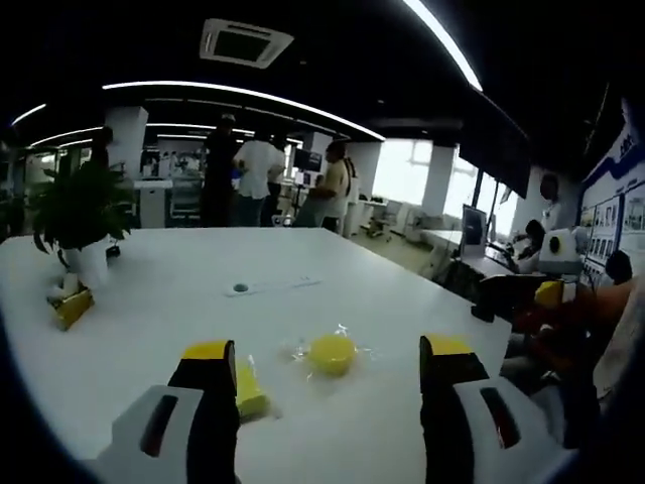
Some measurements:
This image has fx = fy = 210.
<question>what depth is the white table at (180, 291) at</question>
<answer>I'd say 0.44 meters.</answer>
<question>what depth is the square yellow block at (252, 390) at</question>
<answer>I'd say 0.22 meters.</answer>
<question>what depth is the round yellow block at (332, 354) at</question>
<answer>I'd say 0.33 meters.</answer>
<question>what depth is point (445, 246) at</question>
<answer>I'd say 2.02 meters.</answer>
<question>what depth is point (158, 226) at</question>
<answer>I'd say 2.34 meters.</answer>
